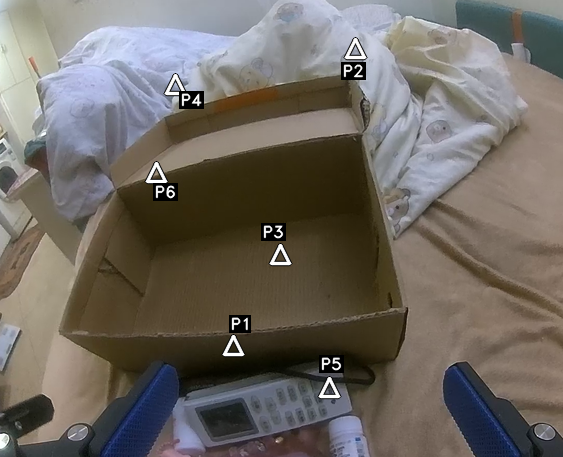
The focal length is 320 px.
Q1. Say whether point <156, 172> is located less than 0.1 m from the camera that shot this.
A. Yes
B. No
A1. B

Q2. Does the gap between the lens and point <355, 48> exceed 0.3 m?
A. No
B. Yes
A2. B

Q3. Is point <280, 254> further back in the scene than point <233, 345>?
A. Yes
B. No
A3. A

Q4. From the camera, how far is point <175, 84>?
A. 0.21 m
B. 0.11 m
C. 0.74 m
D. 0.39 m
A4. C

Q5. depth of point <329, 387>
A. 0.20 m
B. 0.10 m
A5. A

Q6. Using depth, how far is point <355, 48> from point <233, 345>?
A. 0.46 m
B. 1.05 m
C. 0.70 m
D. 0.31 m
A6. A

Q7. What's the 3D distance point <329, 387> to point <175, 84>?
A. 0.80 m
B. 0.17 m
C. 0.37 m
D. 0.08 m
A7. A

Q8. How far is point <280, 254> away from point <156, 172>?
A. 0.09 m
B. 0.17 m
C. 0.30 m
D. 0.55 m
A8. B

